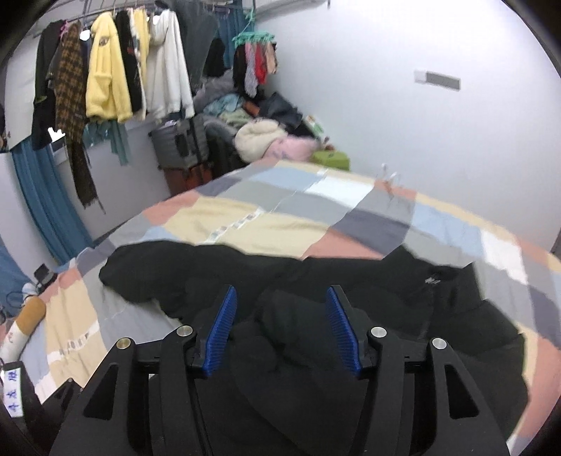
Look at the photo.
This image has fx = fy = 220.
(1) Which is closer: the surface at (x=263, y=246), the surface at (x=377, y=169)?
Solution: The surface at (x=263, y=246)
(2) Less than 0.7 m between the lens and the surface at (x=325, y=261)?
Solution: Yep
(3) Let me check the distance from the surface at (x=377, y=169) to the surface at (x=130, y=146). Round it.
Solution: 2.17 m
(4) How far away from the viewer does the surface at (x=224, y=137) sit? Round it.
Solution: 1.60 m
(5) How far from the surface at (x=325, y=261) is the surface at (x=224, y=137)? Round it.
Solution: 1.57 m
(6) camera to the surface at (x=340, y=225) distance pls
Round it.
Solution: 0.54 m
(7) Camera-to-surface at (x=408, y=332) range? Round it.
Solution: 0.25 m
